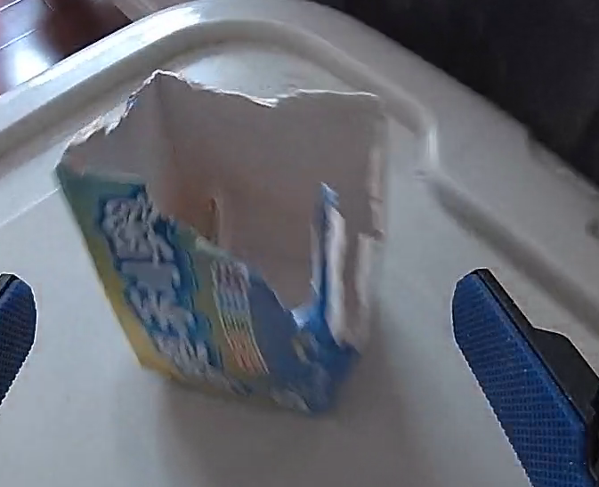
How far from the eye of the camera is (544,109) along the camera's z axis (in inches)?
7.34

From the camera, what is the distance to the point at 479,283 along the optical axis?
104 millimetres

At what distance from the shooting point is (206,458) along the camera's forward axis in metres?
0.142

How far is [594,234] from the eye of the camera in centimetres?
16.9

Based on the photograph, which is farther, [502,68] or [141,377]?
[502,68]

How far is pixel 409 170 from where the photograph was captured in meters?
0.190

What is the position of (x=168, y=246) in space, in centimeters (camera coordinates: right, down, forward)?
(-2.2, 0.1, 9.3)

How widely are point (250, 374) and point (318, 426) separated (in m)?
0.038

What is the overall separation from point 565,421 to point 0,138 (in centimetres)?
21.0

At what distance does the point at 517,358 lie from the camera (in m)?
0.089

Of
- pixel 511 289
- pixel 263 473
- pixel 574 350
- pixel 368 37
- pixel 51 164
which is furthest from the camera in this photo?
pixel 368 37

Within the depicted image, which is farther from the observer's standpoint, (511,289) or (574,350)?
(511,289)

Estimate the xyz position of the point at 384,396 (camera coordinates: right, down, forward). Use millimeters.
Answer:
(25, 44, 151)

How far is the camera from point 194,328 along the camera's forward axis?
0.110 m

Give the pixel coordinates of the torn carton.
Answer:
[235,250]

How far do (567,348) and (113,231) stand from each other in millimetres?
82

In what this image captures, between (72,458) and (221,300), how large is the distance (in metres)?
0.083

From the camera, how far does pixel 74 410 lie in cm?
14.7
